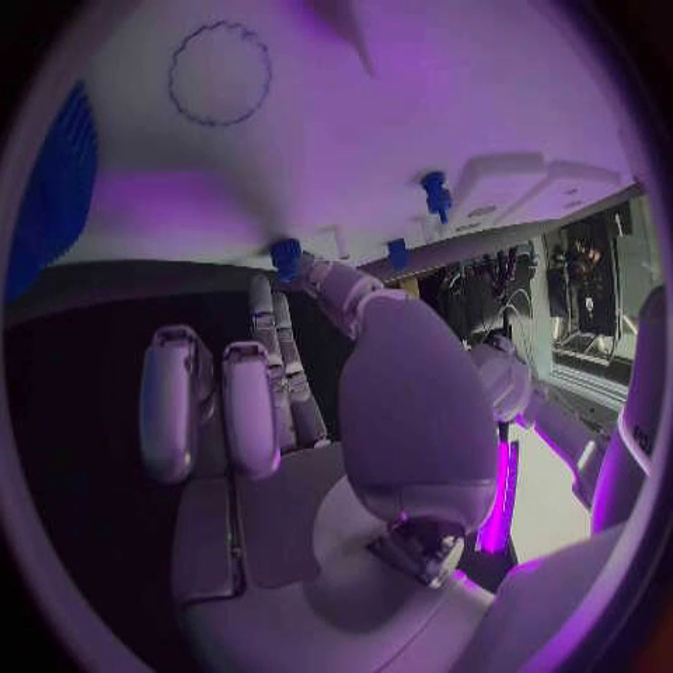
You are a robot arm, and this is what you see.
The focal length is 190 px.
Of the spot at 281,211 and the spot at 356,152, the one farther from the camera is the spot at 281,211.
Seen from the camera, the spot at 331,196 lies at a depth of 8 centimetres.
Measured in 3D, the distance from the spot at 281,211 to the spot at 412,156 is 6 centimetres.
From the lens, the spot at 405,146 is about 6 centimetres away.
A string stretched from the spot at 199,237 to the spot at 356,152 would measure 8 centimetres.
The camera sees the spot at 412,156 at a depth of 6 centimetres.
